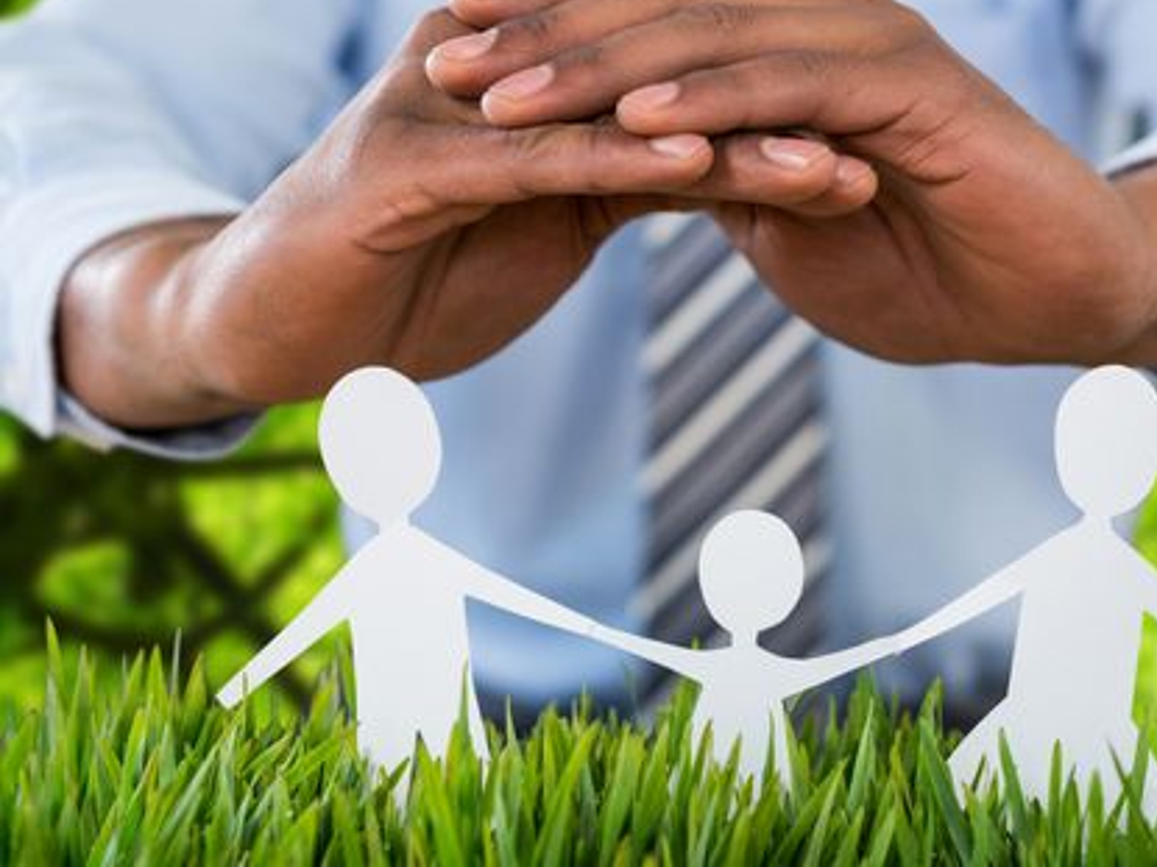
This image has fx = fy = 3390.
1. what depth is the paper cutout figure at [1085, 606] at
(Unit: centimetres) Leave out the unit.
73.4
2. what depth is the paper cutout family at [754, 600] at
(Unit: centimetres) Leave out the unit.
73.0
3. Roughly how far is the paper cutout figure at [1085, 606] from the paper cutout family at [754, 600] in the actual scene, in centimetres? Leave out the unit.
7.2
